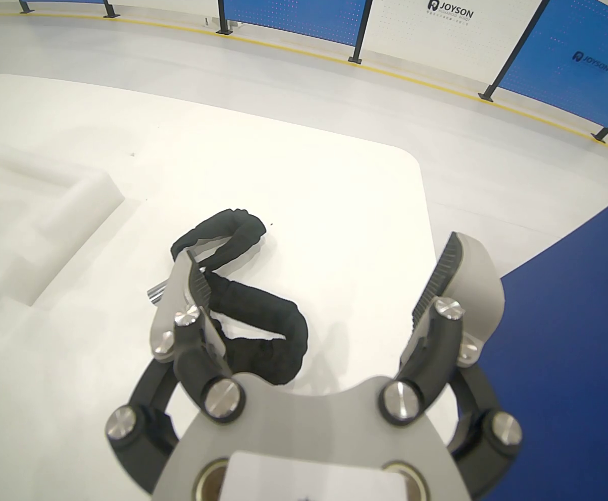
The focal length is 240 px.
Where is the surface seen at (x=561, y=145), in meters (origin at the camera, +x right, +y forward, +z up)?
(2.450, 2.036, 0.988)

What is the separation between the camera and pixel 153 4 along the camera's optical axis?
91.47 inches

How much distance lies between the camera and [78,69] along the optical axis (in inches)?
68.34

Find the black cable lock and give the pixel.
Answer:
(261, 299)

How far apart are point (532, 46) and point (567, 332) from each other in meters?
3.145

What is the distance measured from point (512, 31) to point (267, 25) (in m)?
2.383

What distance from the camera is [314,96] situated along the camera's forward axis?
1.912 m

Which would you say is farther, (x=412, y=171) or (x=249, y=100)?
(x=249, y=100)

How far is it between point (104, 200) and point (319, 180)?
11.82 inches

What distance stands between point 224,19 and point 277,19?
606 millimetres

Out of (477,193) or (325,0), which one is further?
(325,0)

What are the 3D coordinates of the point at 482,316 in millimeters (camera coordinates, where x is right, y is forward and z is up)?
(65, 85, -24)

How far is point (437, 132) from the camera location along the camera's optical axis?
1.827 metres

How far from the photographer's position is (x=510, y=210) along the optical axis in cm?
141.9

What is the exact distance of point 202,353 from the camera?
2.93 inches

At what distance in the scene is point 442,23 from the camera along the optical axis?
6.554 ft

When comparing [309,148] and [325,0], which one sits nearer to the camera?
[309,148]

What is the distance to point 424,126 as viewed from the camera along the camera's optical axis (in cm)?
185.7
